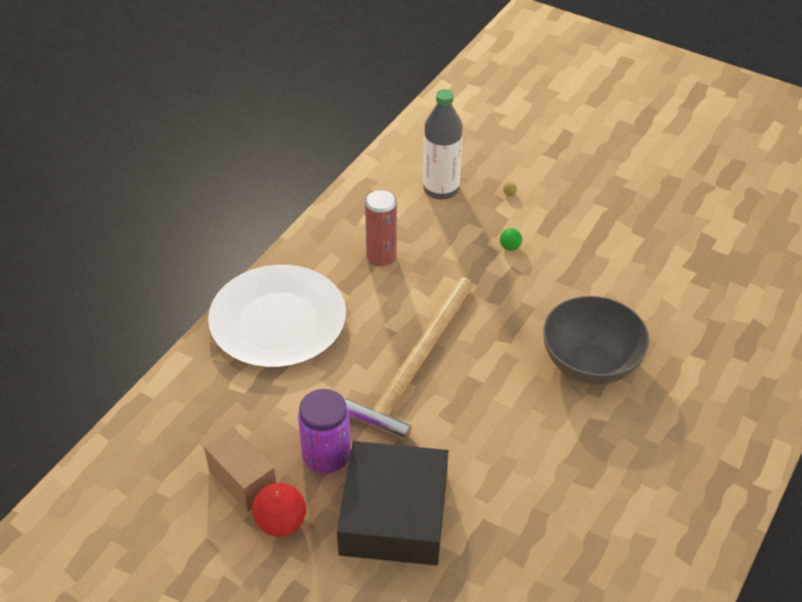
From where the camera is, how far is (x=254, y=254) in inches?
112.16

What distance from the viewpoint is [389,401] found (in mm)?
1716

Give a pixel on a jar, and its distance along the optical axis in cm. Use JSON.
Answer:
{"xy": [324, 430], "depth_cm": 157.7}

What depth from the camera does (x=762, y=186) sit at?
2090 millimetres

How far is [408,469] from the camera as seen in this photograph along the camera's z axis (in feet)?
5.201

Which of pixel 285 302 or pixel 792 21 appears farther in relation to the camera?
pixel 792 21

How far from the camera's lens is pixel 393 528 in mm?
1520

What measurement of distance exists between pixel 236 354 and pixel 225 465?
0.793ft

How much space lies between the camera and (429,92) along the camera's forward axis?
2.279 metres

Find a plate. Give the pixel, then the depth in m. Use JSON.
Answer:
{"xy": [276, 315], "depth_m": 1.861}

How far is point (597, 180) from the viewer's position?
82.62 inches

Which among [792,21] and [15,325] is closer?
[15,325]

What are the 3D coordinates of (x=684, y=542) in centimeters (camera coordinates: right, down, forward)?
(39.7, 33.8, 157.9)

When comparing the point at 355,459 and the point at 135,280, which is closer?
the point at 355,459

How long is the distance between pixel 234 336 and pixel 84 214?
1.288m

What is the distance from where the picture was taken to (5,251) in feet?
9.362

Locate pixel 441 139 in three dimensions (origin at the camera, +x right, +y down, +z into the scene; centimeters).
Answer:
(7.0, -28.0, 196.0)

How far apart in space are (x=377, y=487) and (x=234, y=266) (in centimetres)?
135.9

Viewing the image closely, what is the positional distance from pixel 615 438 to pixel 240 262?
1.376 m
